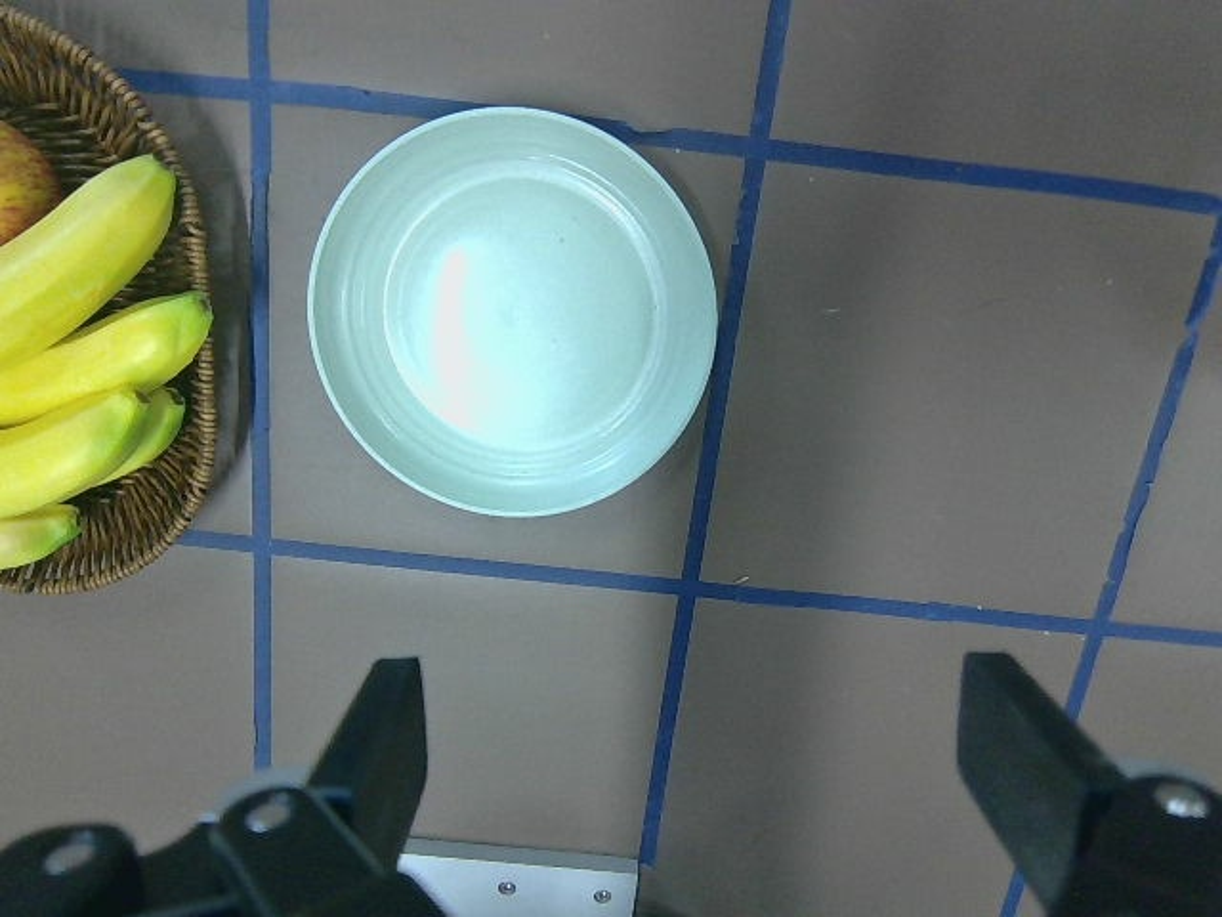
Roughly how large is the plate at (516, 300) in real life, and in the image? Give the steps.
Physical span ≈ 19.6 cm
Opposite edges: (511, 107), (511, 514)
Span in pixels = 514 − 107 = 407 px
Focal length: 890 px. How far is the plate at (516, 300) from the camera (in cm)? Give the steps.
Distance = focal length × physical span ÷ span in pixels = 890 × 19.6 ÷ 407 = 42.9 cm
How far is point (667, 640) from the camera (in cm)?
51.4
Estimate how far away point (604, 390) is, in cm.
45.9
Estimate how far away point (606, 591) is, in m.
0.504
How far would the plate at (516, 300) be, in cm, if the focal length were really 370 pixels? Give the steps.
Distance = focal length × physical span ÷ span in pixels = 370 × 19.6 ÷ 407 = 17.8 cm
